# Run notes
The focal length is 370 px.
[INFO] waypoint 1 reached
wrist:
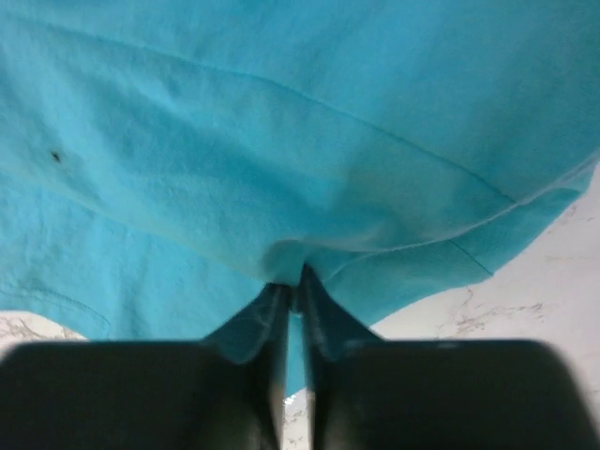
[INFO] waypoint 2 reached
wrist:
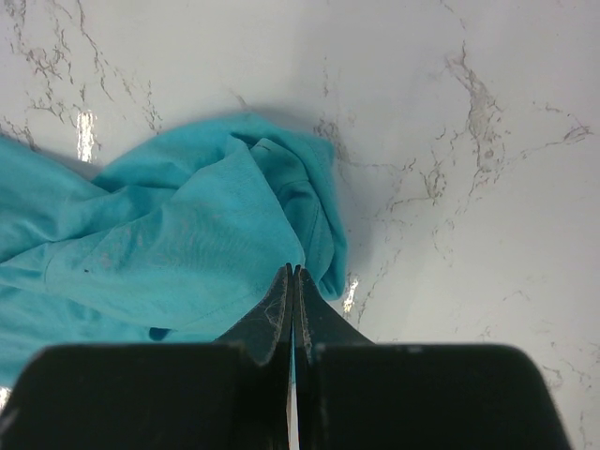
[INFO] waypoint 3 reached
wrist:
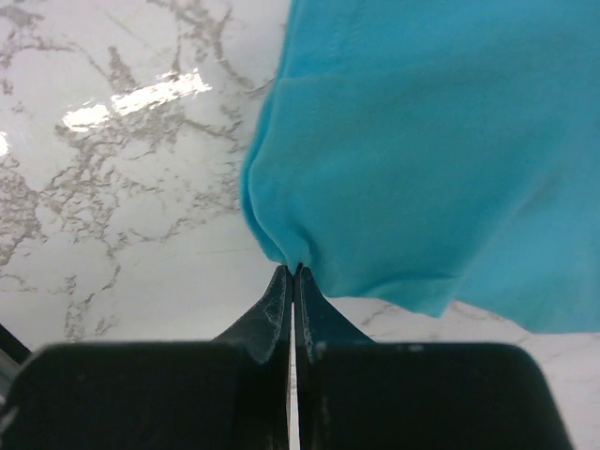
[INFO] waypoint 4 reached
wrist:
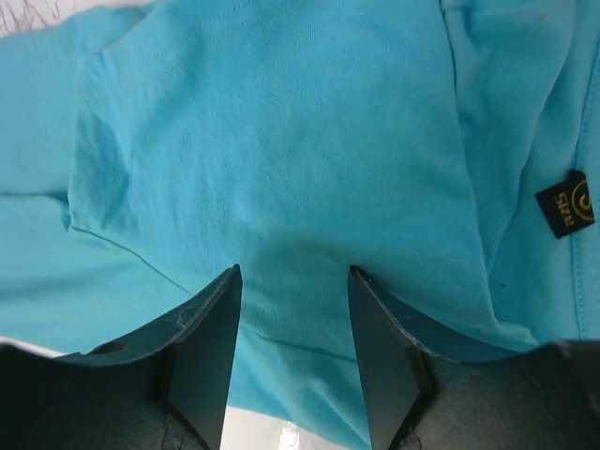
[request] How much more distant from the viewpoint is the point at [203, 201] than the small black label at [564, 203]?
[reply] My estimate is 4.1cm.
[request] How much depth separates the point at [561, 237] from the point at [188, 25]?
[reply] 2.5cm, approximately.
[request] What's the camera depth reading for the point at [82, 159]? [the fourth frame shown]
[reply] 17.7cm from the camera.
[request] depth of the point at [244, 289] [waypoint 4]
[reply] 16.3cm.
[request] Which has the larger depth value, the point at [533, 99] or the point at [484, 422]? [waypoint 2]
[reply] That would be the point at [533, 99].
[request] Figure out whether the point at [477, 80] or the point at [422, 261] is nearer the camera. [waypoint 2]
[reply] The point at [477, 80] is the nearer one.
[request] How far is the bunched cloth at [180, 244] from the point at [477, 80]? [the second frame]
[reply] They're about 17.9cm apart.
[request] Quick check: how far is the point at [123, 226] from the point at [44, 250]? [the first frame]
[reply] Roughly 4.2cm in a straight line.
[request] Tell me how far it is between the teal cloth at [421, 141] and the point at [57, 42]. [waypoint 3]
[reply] Around 12.7cm.
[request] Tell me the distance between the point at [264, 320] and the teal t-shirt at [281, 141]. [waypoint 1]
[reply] Close to 5.1cm.
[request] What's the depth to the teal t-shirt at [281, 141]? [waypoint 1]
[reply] Around 10.8cm.
